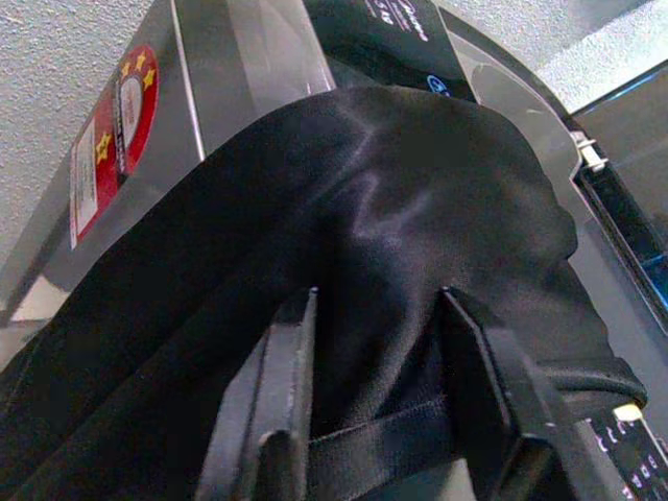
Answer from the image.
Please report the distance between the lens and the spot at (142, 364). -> 12.0 cm.
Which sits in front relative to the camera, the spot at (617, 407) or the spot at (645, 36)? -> The spot at (617, 407).
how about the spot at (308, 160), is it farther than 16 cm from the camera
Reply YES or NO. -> NO.
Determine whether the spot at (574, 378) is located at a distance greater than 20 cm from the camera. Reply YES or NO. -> NO.
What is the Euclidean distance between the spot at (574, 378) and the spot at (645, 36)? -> 65.5 cm.
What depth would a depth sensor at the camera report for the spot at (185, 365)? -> 10.9 cm.
